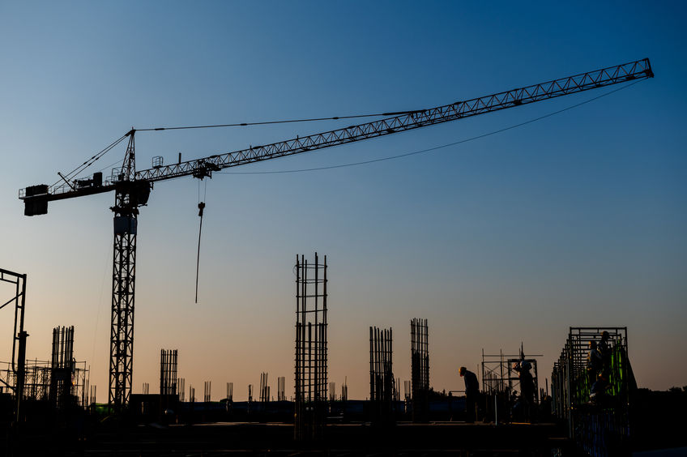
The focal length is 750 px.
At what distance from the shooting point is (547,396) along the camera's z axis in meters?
40.8

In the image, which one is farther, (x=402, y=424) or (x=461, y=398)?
(x=461, y=398)

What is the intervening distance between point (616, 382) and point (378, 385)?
11818mm

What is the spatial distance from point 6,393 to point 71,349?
11679 mm

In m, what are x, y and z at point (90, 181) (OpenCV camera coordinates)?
(-19.76, -3.70, 58.72)

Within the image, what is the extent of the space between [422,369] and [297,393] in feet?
55.5

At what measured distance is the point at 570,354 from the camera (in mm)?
21078

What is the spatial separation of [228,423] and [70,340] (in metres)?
14.6

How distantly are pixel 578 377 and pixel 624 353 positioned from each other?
6706mm

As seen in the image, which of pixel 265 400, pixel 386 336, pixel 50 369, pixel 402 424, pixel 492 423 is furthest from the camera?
pixel 265 400

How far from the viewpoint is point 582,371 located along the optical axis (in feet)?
82.6

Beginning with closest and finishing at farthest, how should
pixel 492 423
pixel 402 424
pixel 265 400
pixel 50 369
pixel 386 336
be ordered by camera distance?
pixel 492 423 → pixel 402 424 → pixel 386 336 → pixel 50 369 → pixel 265 400

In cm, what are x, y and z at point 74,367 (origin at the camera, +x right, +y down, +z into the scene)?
(-1637, 844, 4572)

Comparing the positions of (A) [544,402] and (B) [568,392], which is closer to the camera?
(B) [568,392]

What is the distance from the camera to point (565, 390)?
24.3 meters

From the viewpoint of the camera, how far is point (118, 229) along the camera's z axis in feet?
180

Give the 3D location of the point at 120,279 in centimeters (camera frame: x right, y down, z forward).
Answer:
(-1603, 369, 5403)

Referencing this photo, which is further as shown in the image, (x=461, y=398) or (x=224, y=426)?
(x=461, y=398)

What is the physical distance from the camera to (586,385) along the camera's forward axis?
23.1 meters

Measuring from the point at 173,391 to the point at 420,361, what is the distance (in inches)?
670

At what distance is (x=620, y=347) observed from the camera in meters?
19.7

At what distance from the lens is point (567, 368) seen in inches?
879

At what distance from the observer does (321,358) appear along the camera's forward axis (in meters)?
24.0
